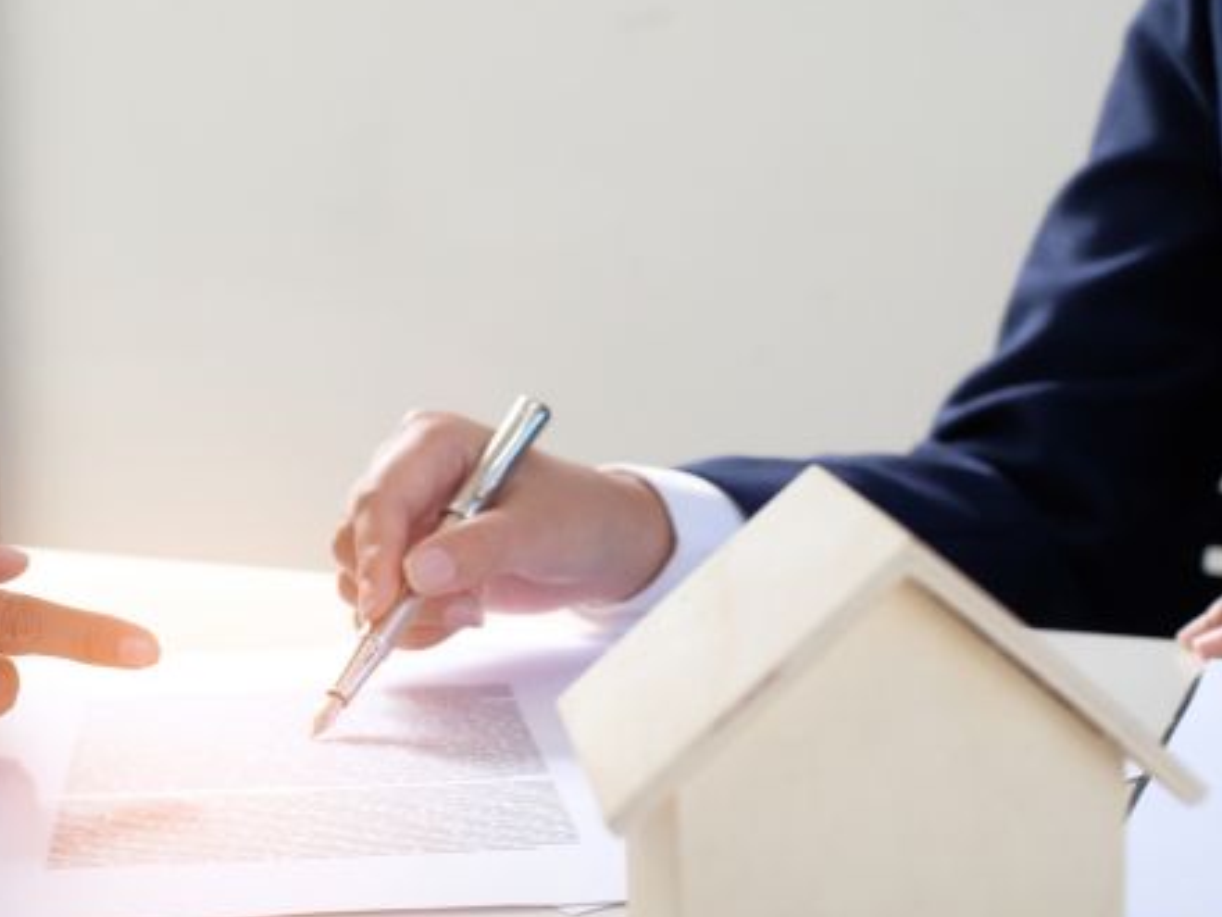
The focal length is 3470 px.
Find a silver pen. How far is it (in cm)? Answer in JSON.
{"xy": [456, 512], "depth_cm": 122.1}
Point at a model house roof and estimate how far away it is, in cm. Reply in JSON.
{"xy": [790, 637], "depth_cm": 83.0}
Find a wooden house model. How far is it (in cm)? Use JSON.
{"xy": [862, 821], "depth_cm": 83.9}
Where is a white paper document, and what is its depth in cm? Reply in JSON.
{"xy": [262, 793], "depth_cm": 105.8}
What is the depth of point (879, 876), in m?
0.841
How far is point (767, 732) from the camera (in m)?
0.835
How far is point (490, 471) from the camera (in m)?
1.228
